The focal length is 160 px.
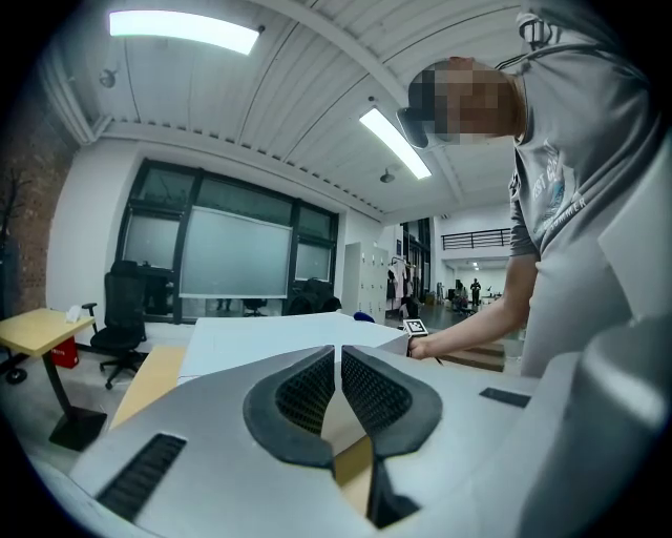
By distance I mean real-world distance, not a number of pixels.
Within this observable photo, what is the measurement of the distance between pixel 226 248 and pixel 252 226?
1.809ft

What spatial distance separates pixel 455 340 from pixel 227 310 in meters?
2.73

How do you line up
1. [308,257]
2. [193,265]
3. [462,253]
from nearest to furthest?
[193,265]
[308,257]
[462,253]

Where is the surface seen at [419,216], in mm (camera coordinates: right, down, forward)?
(1846, -1191, 3252)

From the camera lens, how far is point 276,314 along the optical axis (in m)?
2.67

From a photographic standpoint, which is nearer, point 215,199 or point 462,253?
point 215,199

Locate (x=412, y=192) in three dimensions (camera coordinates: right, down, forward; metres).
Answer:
(1.481, -1.531, 2.806)

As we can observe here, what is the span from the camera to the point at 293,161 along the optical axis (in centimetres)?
217.5

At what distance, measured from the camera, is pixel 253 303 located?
239.7cm

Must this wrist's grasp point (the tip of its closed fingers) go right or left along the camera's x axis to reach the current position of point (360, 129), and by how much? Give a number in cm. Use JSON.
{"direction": "right", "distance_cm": 27.2}

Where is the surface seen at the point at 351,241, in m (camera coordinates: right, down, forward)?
(0.285, -0.596, 3.259)

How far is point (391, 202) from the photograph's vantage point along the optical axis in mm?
3314

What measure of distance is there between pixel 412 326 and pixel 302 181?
107.26 inches

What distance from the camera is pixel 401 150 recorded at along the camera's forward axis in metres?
1.42

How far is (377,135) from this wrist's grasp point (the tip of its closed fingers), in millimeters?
1821

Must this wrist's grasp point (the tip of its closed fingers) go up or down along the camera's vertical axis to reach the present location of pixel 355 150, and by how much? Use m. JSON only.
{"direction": "up", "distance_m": 1.732}

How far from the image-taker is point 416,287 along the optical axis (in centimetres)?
584.9

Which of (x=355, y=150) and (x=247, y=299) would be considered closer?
(x=355, y=150)

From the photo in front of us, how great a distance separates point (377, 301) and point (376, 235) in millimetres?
1653

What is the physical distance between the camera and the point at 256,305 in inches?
95.69

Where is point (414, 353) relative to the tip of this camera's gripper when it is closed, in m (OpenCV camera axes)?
(0.209, 0.185, 0.284)

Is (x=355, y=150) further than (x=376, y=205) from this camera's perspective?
No

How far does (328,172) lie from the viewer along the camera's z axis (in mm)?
2464

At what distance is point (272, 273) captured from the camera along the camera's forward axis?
2.58m

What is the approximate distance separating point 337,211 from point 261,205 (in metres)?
1.54

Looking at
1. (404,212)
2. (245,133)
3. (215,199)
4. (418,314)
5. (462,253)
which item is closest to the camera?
(245,133)

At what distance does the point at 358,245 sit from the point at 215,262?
7.746 ft
